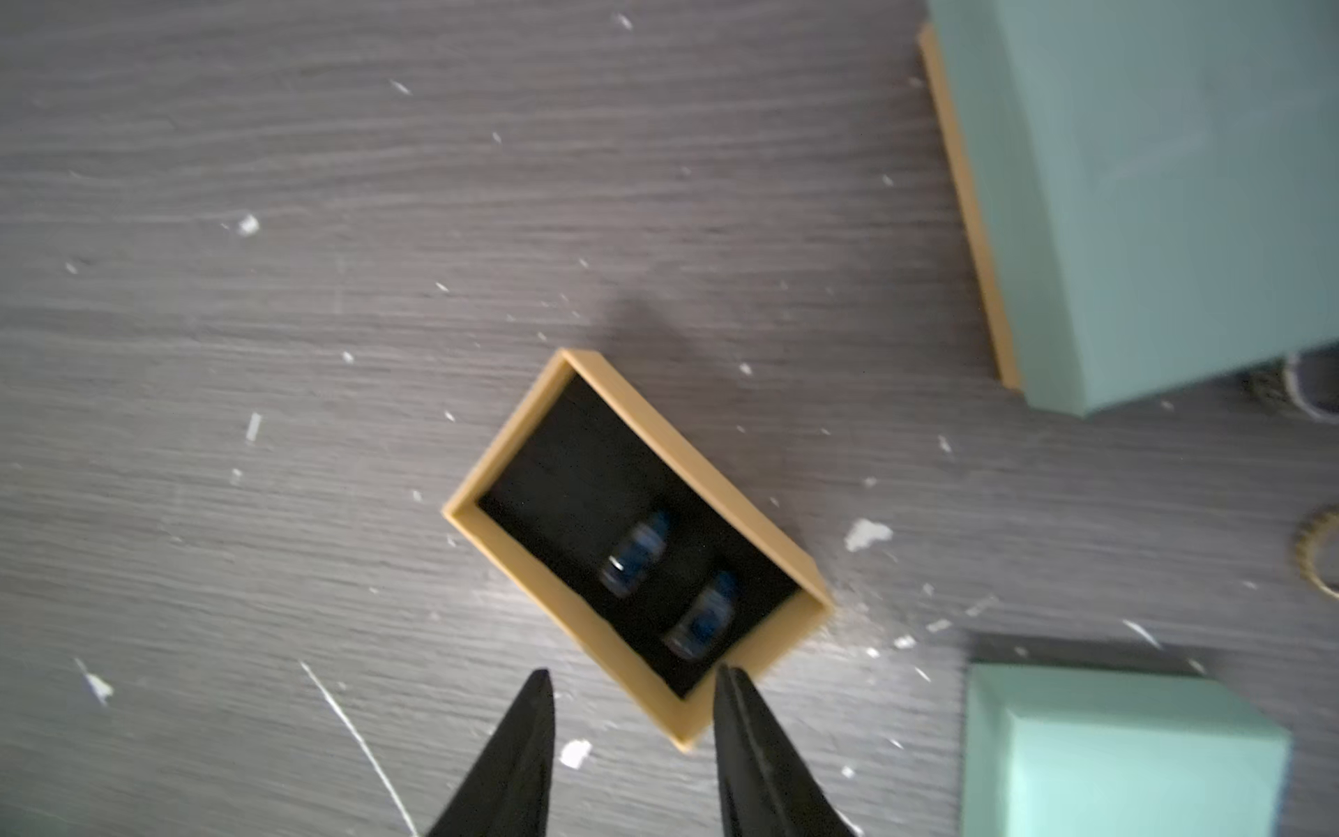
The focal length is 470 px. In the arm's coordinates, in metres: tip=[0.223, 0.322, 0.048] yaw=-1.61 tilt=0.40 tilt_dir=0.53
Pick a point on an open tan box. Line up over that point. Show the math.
Open tan box: at (494, 467)
Going straight down, the gripper lands at: (671, 626)
Error right in the image ≈ -0.047 m
Error up in the image ≈ 0.035 m
Image right, in the arm's axes = (cos(yaw), sin(yaw)) = (cos(-1.61), sin(-1.61)) = (-0.039, -0.999)
Image up, in the arm's axes = (-sin(yaw), cos(yaw)) = (0.999, -0.039)
Move = error right × image right + error up × image up = -0.047 × (-0.039, -0.999) + 0.035 × (0.999, -0.039) = (0.037, 0.046) m
Target = tip + move = (0.223, 0.322) + (0.037, 0.046) = (0.260, 0.368) m
Distance to move = √(0.037² + 0.046²) = 0.059 m
Lined up already (within 0.02 m)? 0.059 ≥ 0.02, so no
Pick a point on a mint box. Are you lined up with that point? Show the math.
Mint box: at (1146, 181)
Going straight down, the gripper lands at: (671, 626)
Error right in the image ≈ 0.079 m
Error up in the image ≈ 0.089 m
Image right, in the arm's axes = (cos(yaw), sin(yaw)) = (cos(-1.61), sin(-1.61)) = (-0.039, -0.999)
Image up, in the arm's axes = (-sin(yaw), cos(yaw)) = (0.999, -0.039)
Move = error right × image right + error up × image up = 0.079 × (-0.039, -0.999) + 0.089 × (0.999, -0.039) = (0.086, -0.082) m
Target = tip + move = (0.223, 0.322) + (0.086, -0.082) = (0.309, 0.240) m
Distance to move = √(0.086² + (-0.082)²) = 0.119 m
Lined up (within 0.02 m)? 0.119 ≥ 0.02, so no
